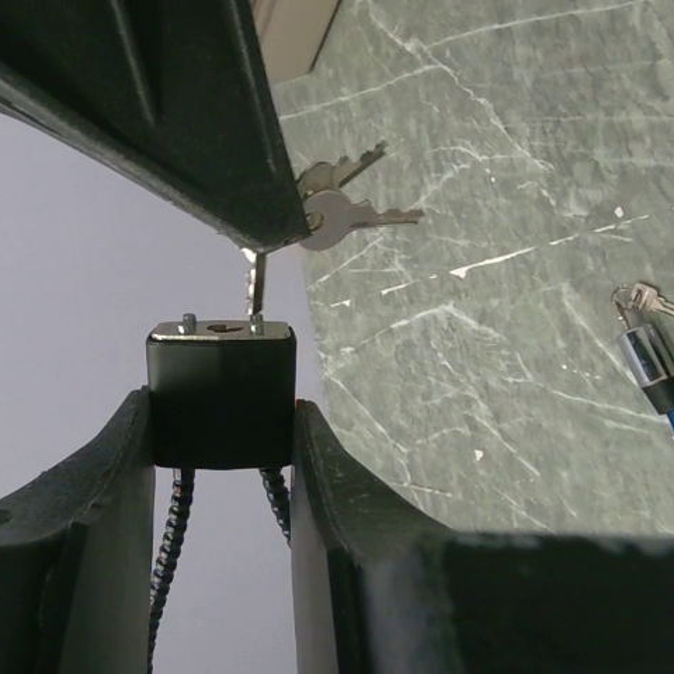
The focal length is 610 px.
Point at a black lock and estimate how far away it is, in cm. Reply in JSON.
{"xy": [222, 361], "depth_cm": 13.3}
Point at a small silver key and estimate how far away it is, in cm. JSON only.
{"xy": [648, 301], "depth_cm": 42.5}
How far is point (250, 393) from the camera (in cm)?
13.4
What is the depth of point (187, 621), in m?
0.734
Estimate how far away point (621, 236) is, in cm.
43.7
